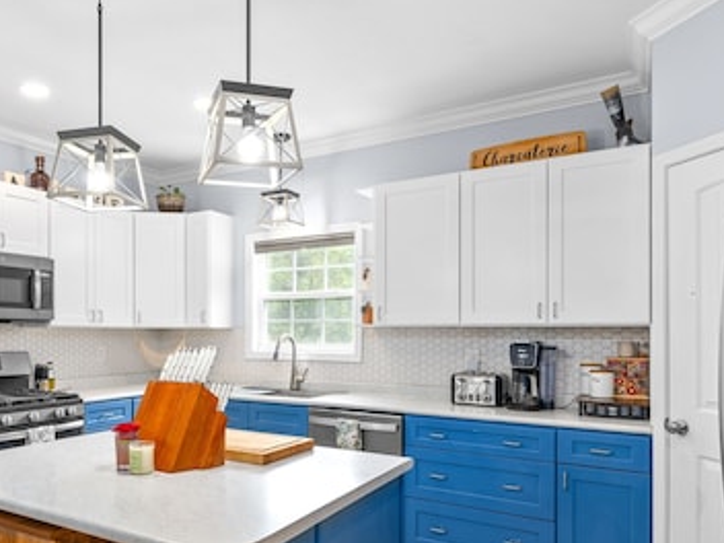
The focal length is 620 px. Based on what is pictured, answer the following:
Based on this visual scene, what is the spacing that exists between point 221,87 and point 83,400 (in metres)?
2.88

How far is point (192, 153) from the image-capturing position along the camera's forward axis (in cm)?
491

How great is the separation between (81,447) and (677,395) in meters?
2.53

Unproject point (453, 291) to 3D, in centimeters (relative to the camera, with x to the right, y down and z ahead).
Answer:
(53, 13, 391)

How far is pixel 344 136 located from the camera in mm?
4637

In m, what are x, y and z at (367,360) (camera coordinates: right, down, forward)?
(0.02, 0.66, 4.51)

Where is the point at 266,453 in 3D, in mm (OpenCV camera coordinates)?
(-322, 609, 1986)

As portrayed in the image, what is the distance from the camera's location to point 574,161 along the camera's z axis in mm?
3616

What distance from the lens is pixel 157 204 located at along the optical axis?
16.9 ft

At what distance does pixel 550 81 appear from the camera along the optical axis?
12.6ft

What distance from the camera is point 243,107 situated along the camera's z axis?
5.78 feet

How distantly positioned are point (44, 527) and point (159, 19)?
2.27 metres

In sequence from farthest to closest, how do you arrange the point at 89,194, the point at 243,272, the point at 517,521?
the point at 243,272
the point at 517,521
the point at 89,194

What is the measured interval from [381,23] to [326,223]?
189 cm

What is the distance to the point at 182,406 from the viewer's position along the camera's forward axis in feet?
6.18

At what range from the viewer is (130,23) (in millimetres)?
2824

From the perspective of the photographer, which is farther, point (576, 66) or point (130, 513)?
point (576, 66)

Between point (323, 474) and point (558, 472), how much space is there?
180cm

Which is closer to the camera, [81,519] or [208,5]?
[81,519]

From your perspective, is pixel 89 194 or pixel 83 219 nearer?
pixel 89 194

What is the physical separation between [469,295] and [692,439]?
55.0 inches

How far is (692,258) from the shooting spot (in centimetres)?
288

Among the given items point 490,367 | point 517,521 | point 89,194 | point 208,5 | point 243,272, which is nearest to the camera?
point 89,194
